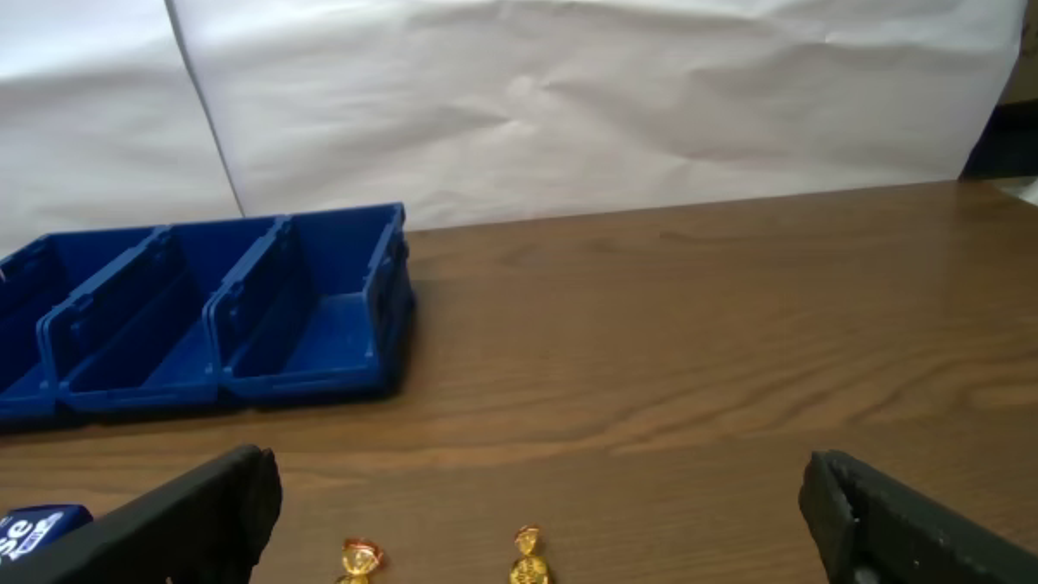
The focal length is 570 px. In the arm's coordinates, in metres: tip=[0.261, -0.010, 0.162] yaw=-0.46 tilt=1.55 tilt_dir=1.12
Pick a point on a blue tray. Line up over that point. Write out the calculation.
Blue tray: pixel (156, 317)
Where the gripper would land: below the image
Error right in the image ≈ -0.315 m
Error up in the image ≈ 0.280 m
Image right, in the arm's axes = (cos(yaw), sin(yaw)) = (cos(-0.46), sin(-0.46)) = (0.896, -0.444)
Image up, in the arm's axes = (-sin(yaw), cos(yaw)) = (0.444, 0.896)
Move = error right · image right + error up · image up = -0.315 · (0.896, -0.444) + 0.280 · (0.444, 0.896) = (-0.158, 0.391) m
Goal = tip + move = (0.261, -0.010) + (-0.158, 0.391) = (0.103, 0.381) m
Length of the move = √((-0.158)² + 0.391²) = 0.422 m
Lined up to begin with (within 0.02 m)? 0.422 ≥ 0.02, so no
